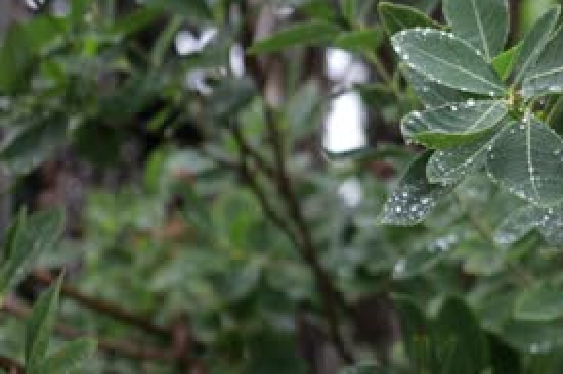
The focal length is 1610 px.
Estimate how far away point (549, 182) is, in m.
0.694
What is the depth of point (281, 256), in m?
1.111
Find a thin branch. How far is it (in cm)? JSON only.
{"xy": [103, 305], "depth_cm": 107.6}
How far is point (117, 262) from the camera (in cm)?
124.1
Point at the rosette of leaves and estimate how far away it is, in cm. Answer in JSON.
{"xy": [508, 103], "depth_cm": 72.2}
